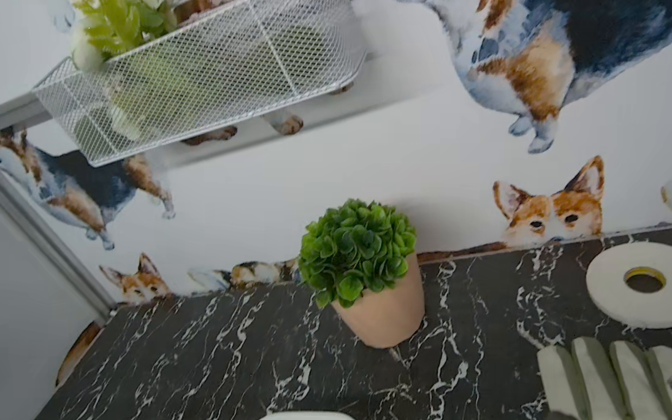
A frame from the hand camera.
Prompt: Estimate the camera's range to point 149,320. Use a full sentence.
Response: Point 149,320 has a depth from the camera of 0.868m.

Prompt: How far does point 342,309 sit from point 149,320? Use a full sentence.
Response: The 3D distance between point 149,320 and point 342,309 comes to 0.526m.

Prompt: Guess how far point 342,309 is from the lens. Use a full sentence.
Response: Along the camera's viewing axis, point 342,309 is 0.522m out.

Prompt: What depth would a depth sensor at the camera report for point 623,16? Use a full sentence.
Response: Point 623,16 appears at a camera distance of 0.434m.

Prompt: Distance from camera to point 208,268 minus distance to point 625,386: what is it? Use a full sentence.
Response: The additional distance from the camera to point 208,268, beyond point 625,386, is 0.441m.

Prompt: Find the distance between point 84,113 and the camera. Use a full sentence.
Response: The camera is separated from point 84,113 by 0.517m.

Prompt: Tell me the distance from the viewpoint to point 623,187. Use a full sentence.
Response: The camera is separated from point 623,187 by 0.541m.

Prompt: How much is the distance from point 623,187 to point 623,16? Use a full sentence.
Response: The estimated distance from point 623,16 to point 623,187 is 0.217m.

